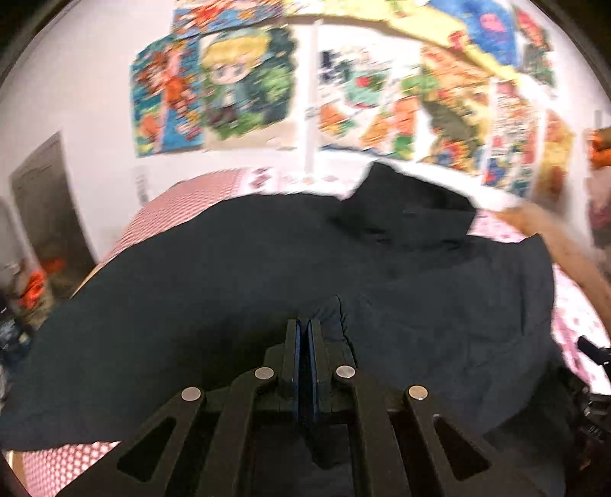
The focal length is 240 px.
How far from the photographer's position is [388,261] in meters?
0.301

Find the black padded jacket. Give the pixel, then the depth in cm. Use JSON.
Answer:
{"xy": [229, 291], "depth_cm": 20.6}

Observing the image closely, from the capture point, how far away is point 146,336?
0.146 metres

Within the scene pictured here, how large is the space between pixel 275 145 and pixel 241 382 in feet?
1.959

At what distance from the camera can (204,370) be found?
0.489 ft

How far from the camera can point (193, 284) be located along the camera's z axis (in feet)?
0.652

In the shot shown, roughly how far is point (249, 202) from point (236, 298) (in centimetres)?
14.5

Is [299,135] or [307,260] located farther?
[299,135]

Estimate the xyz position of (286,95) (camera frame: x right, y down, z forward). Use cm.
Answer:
(-3.8, -41.6, 46.8)

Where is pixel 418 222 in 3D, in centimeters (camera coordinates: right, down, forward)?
(17.2, -6.3, 31.4)

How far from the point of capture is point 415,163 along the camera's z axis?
55.0 centimetres

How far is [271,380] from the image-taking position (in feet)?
0.242

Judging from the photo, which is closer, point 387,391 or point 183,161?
point 387,391

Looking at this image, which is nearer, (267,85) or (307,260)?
(307,260)

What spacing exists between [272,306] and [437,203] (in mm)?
309

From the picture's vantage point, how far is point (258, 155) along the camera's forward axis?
57.0cm

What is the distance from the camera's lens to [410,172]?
56.8 cm

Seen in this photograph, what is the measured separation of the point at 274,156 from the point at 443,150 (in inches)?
18.55
